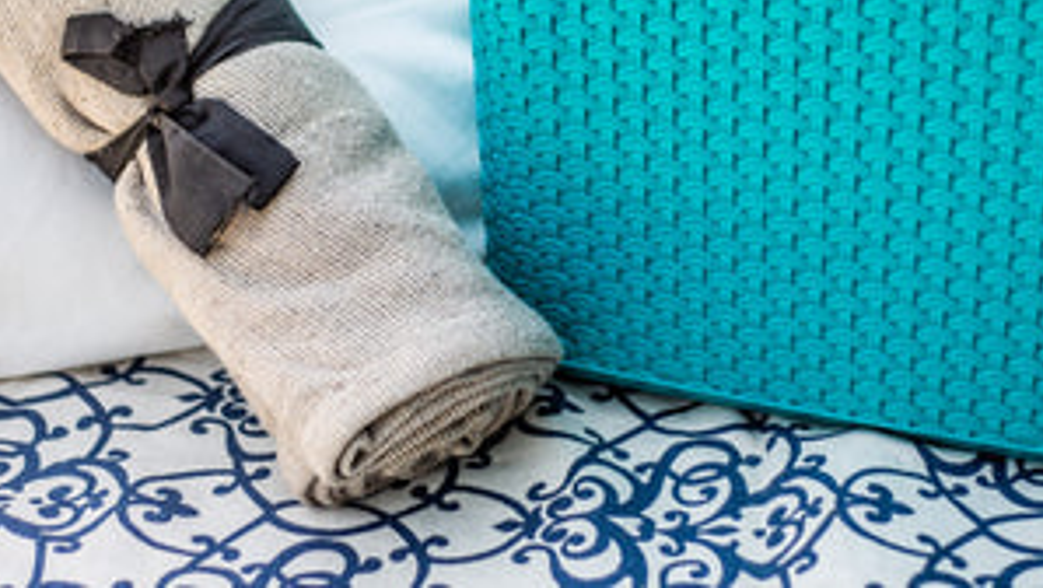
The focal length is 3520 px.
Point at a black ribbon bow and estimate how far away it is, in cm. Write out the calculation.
Pixel: (183, 120)
Endpoints: (166, 19), (218, 232)
Size in pixels = √((218 - 166)² + (232 - 19)²) = 219 px
Real size ≈ 9.6 cm
Depth = focal length × real size / size in pixels = 3520 × 9.6 / 219 = 154.3 cm
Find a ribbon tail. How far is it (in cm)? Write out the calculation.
Pixel: (194, 183)
Endpoints: (162, 117), (218, 232)
Size in pixels = √((218 - 162)² + (232 - 117)²) = 128 px
Real size ≈ 5.5 cm
Depth = focal length × real size / size in pixels = 3520 × 5.5 / 128 = 151.2 cm
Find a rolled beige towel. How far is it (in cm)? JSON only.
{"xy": [225, 152], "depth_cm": 151.9}
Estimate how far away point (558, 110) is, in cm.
153.4
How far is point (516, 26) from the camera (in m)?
1.52
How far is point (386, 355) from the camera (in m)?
1.48
